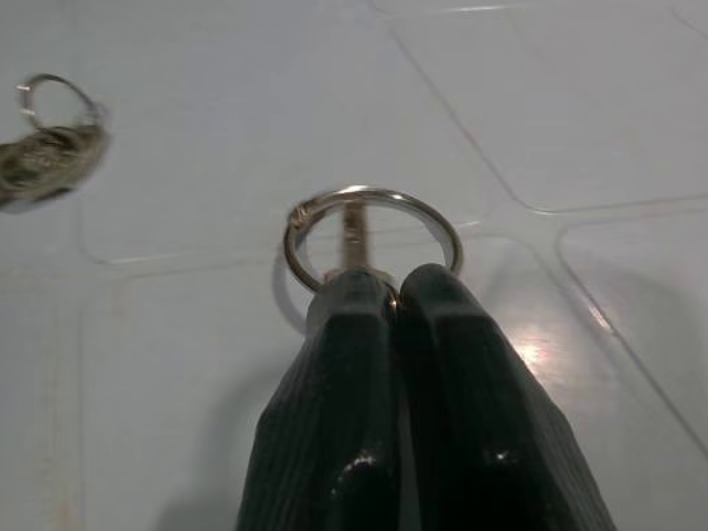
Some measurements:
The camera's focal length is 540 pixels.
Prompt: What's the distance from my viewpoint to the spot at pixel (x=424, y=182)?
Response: 147 millimetres.

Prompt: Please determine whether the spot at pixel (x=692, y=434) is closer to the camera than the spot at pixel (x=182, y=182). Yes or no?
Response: Yes.

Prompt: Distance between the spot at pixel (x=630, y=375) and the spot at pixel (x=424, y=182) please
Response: 68 millimetres.

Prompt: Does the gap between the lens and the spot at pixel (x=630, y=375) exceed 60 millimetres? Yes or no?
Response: Yes.

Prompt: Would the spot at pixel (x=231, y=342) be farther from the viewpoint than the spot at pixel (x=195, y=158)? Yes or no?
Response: No.

